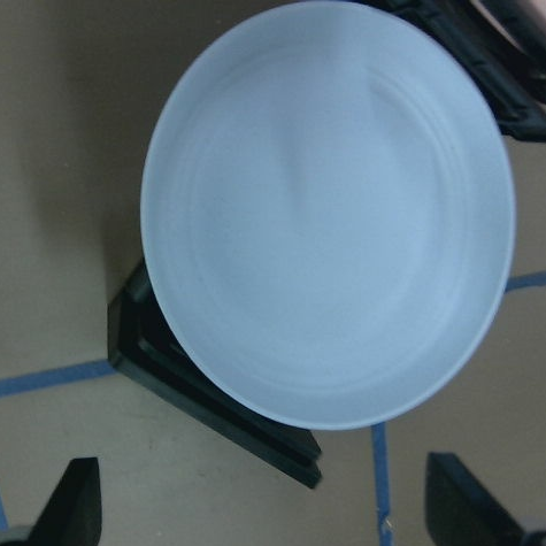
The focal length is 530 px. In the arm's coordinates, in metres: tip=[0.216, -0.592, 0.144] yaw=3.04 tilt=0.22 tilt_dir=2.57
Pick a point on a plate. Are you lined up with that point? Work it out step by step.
Plate: pixel (327, 213)
Going straight down, the gripper lands at: (210, 372)
Error right in the picture ≈ 0.072 m
Error up in the picture ≈ 0.064 m
Picture right, in the arm's axes = (cos(yaw), sin(yaw)) = (cos(3.04), sin(3.04)) = (-0.995, 0.101)
Picture up, in the arm's axes = (-sin(yaw), cos(yaw)) = (-0.101, -0.995)
Move = error right × picture right + error up × picture up = 0.072 × (-0.995, 0.101) + 0.064 × (-0.101, -0.995) = (-0.078, -0.056) m
New position = tip + move = (0.216, -0.592) + (-0.078, -0.056) = (0.138, -0.648) m
Distance to move = √((-0.078)² + (-0.056)²) = 0.096 m
Lined up (within 0.02 m)? 0.096 ≥ 0.02, so no
